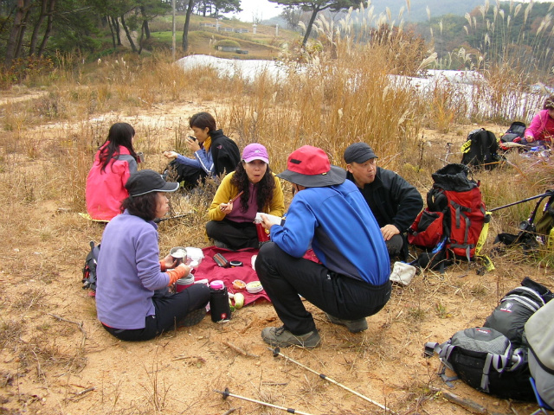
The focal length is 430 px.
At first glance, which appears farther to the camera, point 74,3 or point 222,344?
point 74,3

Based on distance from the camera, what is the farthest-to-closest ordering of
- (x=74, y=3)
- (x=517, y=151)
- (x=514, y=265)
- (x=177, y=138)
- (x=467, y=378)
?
(x=74, y=3) → (x=177, y=138) → (x=517, y=151) → (x=514, y=265) → (x=467, y=378)

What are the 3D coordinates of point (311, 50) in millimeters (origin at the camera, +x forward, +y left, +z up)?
(9031, -712, 3271)

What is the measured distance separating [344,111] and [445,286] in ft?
8.43

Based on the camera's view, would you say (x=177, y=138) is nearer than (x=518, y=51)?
Yes

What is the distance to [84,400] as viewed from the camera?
2.14 m

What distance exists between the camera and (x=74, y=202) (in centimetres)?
452

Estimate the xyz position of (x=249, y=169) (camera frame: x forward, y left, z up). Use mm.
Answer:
(3541, 223, 314)

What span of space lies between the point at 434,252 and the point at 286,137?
2.59 meters

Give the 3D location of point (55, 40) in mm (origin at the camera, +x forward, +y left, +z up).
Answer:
(16656, 8493, 6432)

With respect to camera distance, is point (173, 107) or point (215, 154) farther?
point (173, 107)

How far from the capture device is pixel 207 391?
7.25ft

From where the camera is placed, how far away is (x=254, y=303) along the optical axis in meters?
3.13

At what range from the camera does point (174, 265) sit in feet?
9.41

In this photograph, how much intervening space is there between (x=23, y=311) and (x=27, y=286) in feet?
1.17

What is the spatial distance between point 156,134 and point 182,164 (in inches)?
83.3

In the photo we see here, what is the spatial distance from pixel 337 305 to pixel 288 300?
0.92 feet

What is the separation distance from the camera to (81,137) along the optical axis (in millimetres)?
5633

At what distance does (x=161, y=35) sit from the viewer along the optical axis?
86.1 feet

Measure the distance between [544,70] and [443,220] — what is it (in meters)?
5.90

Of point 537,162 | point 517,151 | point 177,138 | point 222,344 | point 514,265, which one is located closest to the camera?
point 222,344

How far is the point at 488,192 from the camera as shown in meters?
4.40

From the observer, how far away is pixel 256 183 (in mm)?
3729
